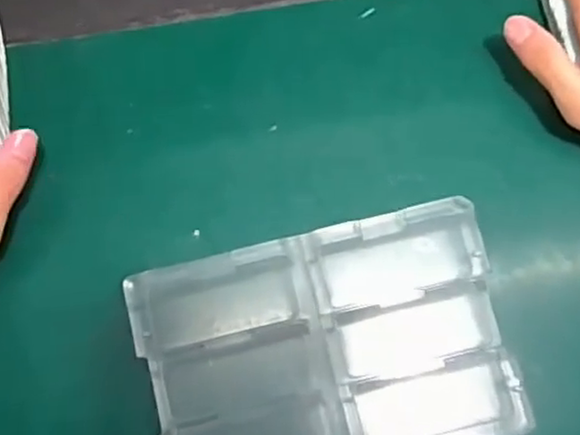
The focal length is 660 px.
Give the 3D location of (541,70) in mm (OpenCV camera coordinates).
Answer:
(142, -83, 370)

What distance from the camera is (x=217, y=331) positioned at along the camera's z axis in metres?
0.368

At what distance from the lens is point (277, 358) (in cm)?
36.5

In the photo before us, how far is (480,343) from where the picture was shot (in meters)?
0.363

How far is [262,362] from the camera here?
36.5 cm

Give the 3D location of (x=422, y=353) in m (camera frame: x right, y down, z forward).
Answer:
(0.074, 0.076, 0.365)

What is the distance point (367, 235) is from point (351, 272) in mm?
23

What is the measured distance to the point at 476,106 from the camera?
1.325ft

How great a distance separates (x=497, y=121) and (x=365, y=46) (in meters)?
0.094

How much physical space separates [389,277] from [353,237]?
31mm

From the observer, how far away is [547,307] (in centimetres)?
38.3

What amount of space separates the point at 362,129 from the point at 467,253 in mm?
99

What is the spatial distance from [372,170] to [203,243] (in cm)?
11.1

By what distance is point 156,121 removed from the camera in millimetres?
409

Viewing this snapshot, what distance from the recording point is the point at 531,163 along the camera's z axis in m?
0.391

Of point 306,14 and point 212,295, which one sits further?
point 306,14

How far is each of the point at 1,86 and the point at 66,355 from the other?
16.8cm

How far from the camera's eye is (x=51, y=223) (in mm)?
388

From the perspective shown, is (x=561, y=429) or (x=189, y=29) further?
(x=189, y=29)

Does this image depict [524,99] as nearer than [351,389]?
No

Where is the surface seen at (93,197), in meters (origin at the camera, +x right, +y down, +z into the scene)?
(-0.117, -0.012, 0.394)
